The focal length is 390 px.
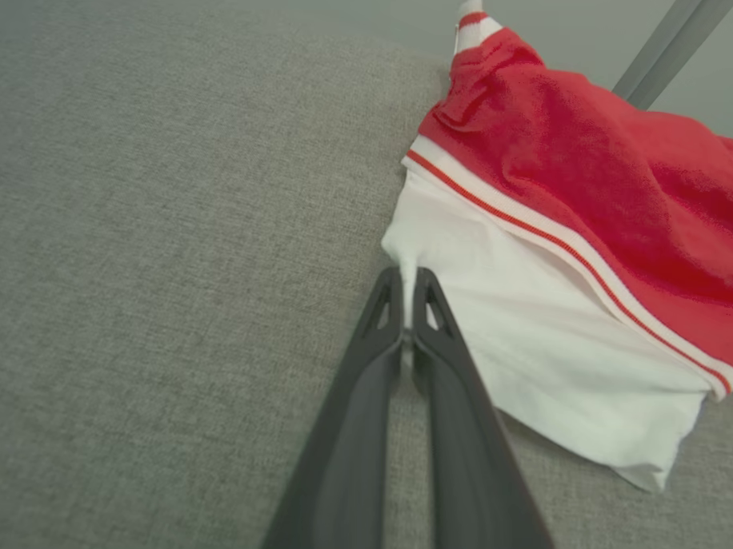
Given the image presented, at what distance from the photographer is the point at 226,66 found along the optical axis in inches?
8.23

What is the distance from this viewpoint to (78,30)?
209mm

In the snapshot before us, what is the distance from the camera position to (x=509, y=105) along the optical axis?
155 millimetres

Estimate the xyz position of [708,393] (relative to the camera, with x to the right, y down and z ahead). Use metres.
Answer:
(0.140, 0.049, 0.149)

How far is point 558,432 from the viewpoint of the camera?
0.425 feet

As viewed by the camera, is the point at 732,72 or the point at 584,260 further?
the point at 732,72

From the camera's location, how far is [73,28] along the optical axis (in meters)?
0.210

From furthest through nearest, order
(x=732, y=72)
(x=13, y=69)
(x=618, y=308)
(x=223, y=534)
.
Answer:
(x=732, y=72), (x=13, y=69), (x=618, y=308), (x=223, y=534)

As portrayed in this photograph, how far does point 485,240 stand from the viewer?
0.160 m

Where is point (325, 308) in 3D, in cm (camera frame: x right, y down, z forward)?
(-1.4, 1.2, 13.8)

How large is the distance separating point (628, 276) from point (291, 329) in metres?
0.147

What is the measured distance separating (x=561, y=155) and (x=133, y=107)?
192mm

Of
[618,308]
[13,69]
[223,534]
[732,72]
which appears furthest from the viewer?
[732,72]

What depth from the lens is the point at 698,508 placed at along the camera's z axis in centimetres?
12.3

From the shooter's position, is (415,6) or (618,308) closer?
(618,308)

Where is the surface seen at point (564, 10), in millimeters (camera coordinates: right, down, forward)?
(260, -348, 475)

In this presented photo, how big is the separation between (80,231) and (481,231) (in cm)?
15.1

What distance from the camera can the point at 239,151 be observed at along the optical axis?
17.3 centimetres

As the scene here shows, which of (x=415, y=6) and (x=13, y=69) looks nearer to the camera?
(x=13, y=69)

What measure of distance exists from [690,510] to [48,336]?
8.35 inches

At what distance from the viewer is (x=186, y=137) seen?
17.3cm

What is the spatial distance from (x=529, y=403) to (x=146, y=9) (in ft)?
0.988

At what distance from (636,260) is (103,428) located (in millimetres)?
206
